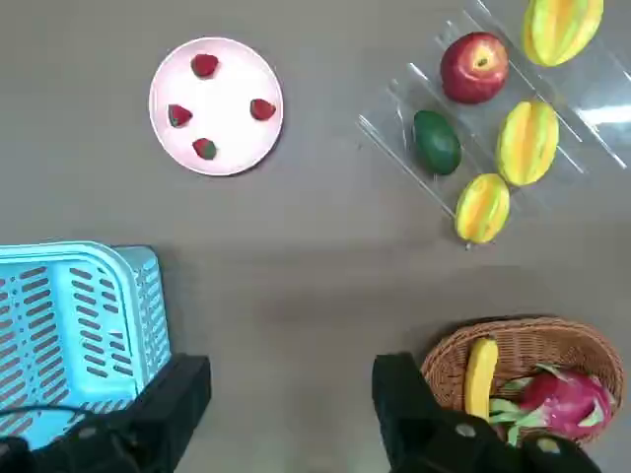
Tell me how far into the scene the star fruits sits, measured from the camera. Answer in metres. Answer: About 0.540 metres from the camera.
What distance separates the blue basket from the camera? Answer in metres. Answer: It's about 0.630 metres away.
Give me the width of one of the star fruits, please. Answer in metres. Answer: It measures about 0.076 metres.
